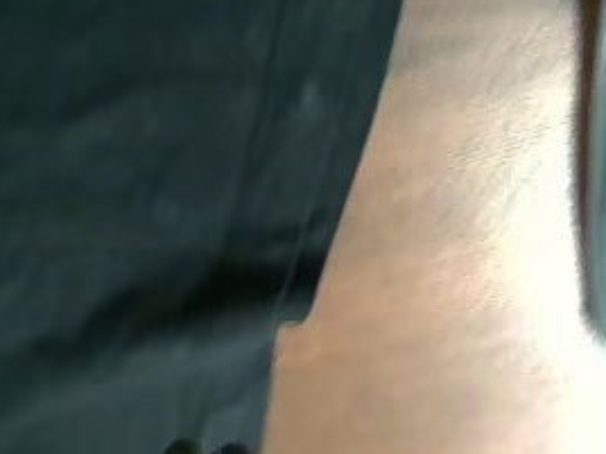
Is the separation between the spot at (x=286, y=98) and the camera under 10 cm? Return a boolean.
false
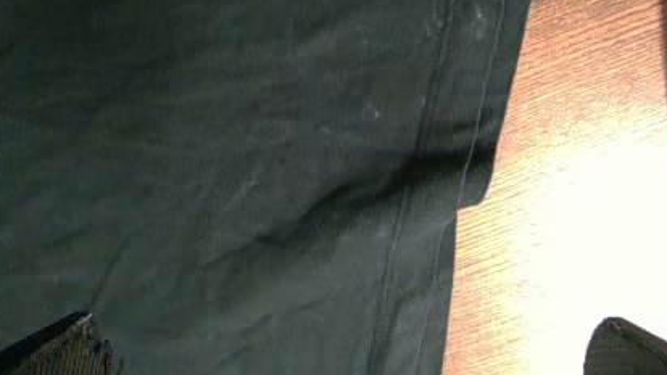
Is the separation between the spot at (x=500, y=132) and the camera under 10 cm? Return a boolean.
false
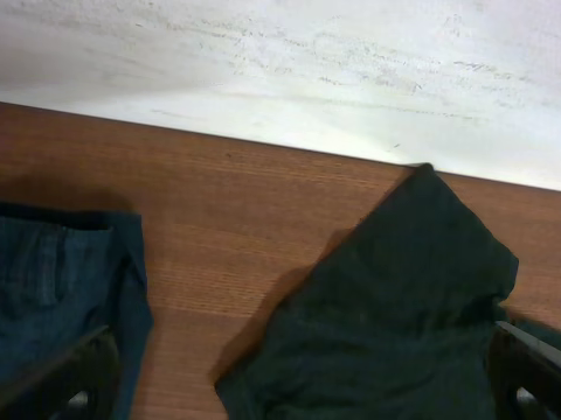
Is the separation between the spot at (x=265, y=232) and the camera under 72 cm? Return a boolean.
true
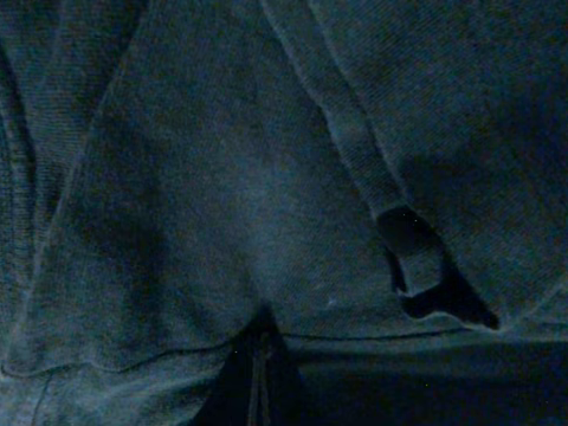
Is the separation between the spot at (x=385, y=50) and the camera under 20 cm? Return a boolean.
true
